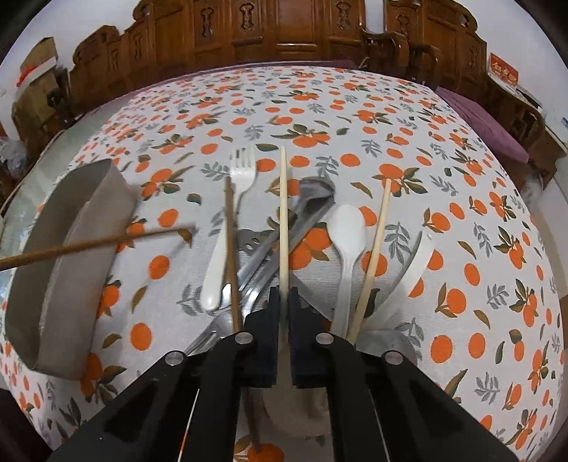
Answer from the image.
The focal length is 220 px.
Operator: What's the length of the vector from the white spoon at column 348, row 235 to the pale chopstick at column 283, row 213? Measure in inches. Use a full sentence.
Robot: The white spoon at column 348, row 235 and the pale chopstick at column 283, row 213 sit about 1.9 inches from each other.
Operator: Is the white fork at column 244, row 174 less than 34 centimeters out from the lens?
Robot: yes
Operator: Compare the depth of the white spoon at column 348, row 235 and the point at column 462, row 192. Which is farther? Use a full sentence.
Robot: Ranking the white spoon at column 348, row 235 and the point at column 462, row 192 by depth, the farther comes out as the point at column 462, row 192.
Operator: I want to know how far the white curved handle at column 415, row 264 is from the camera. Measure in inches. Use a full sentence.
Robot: The white curved handle at column 415, row 264 is at a depth of 5.8 inches.
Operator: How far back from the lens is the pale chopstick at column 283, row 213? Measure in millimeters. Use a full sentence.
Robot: Along the camera's viewing axis, the pale chopstick at column 283, row 213 is 160 millimeters out.
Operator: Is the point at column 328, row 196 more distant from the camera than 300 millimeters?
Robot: no
